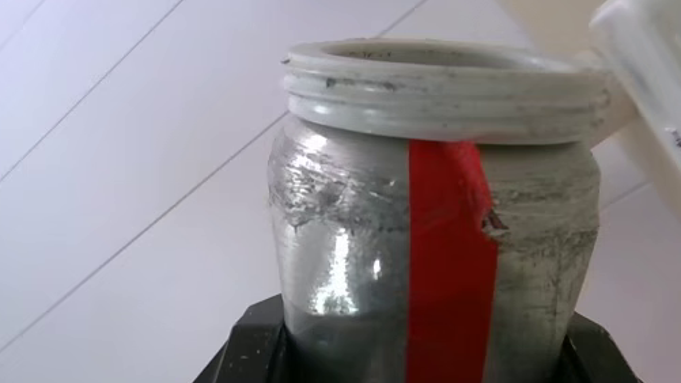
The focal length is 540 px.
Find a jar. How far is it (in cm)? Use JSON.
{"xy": [426, 351], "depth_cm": 6.6}
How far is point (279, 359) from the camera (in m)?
0.074
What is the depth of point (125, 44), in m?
0.681
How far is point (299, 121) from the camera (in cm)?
6.9
